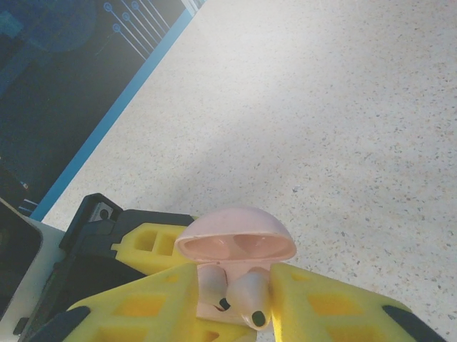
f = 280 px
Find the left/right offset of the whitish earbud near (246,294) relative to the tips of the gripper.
0.4 cm right
